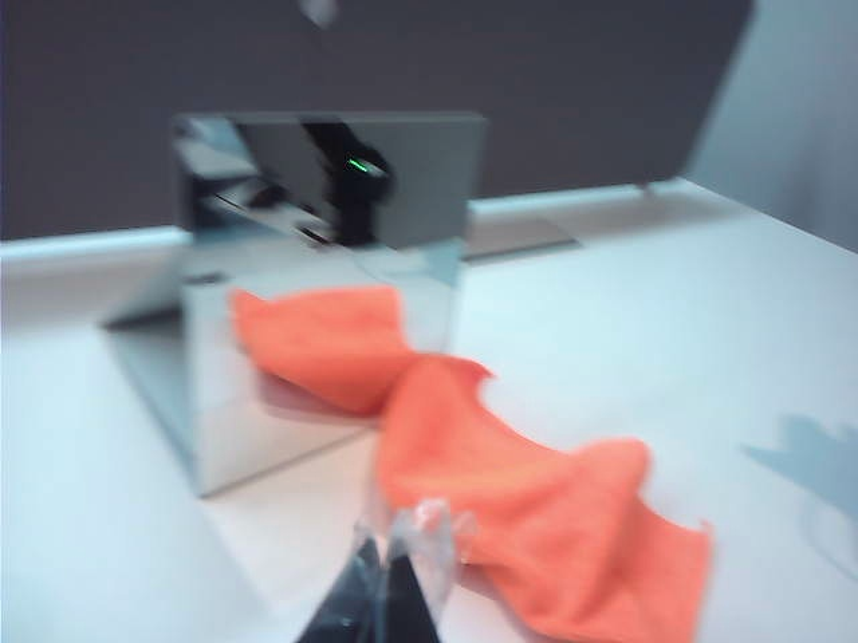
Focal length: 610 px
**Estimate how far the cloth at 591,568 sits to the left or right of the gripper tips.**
3.6 inches right, approximately.

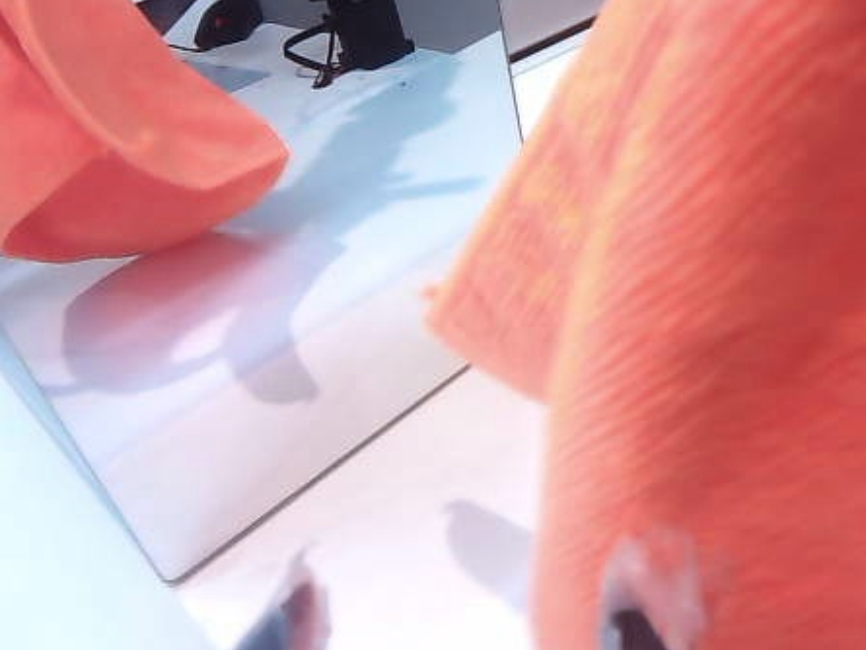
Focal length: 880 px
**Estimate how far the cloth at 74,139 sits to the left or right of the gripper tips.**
4.5 inches left, approximately.

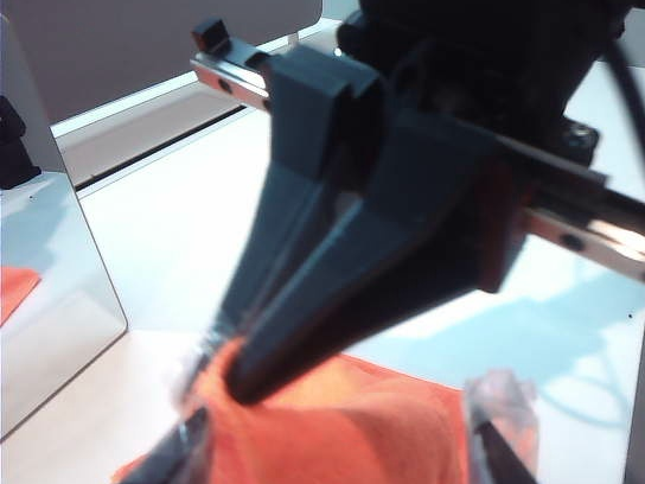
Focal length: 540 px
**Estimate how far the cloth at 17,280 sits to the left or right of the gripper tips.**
8.4 inches left, approximately.

